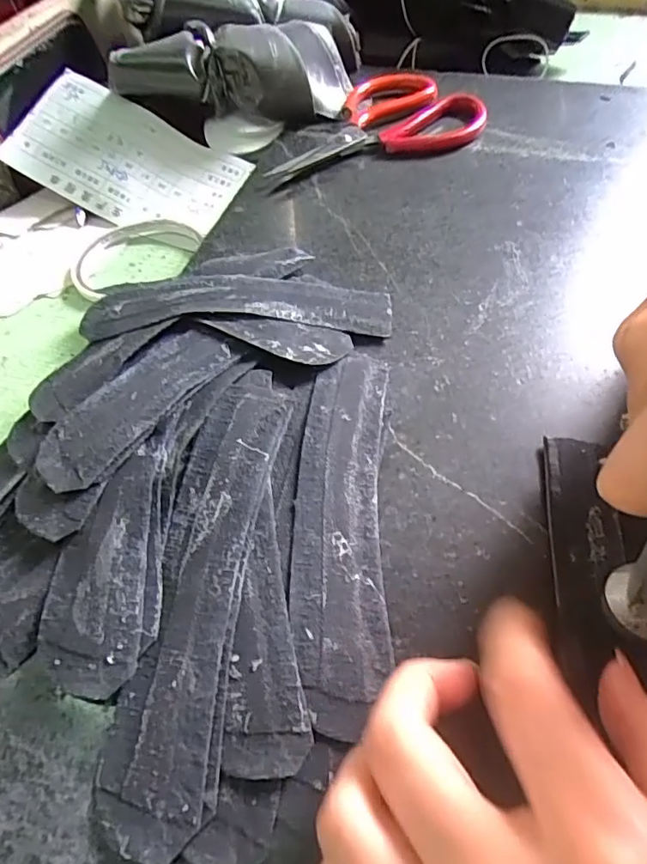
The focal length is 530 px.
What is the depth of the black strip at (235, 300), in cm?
28.9
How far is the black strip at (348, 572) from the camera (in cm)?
21.7
